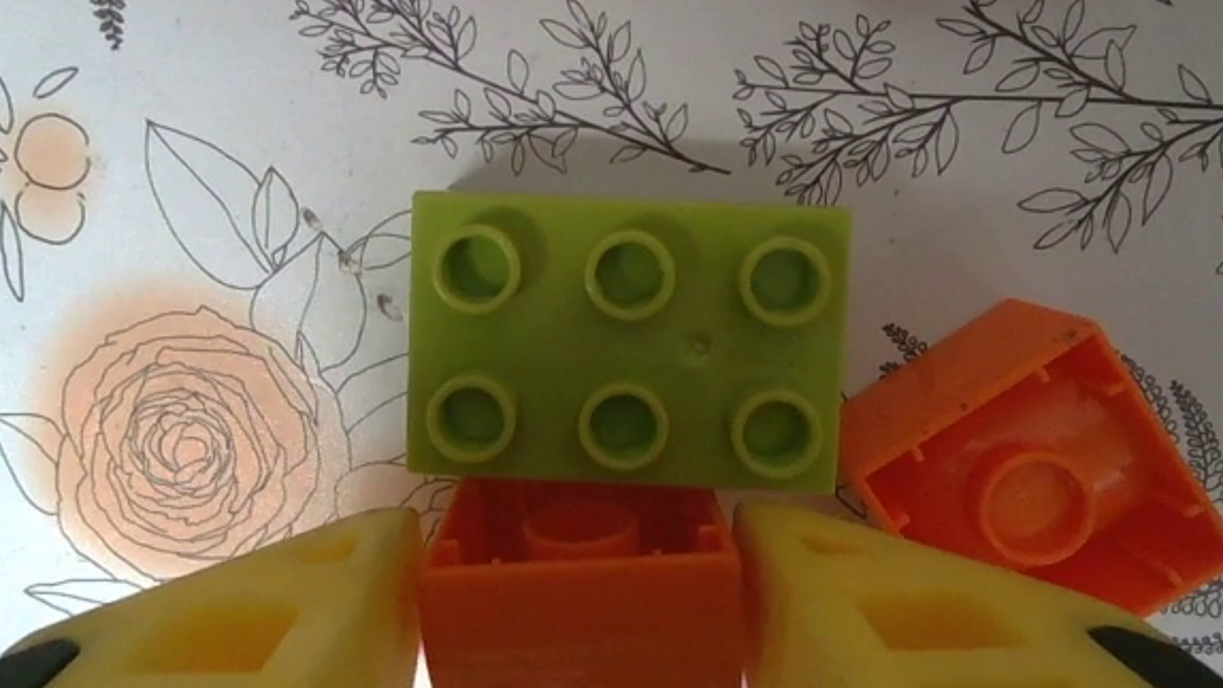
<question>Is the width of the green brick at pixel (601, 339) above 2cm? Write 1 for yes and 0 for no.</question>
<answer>1</answer>
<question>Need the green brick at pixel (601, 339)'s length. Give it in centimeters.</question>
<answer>5</answer>
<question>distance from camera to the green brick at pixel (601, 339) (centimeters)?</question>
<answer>9</answer>
